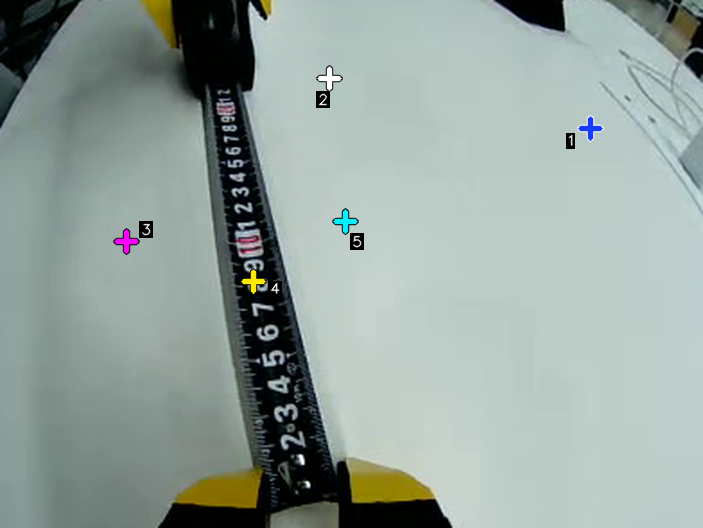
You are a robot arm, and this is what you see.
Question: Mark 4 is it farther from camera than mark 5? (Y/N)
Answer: N

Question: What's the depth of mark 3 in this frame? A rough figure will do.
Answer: about 6 inches

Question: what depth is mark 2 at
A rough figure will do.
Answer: about 10 inches

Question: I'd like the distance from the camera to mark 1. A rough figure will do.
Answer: about 10 inches

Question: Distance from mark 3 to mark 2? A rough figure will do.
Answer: about 7 inches

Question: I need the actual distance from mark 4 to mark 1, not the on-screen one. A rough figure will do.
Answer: about 12 inches

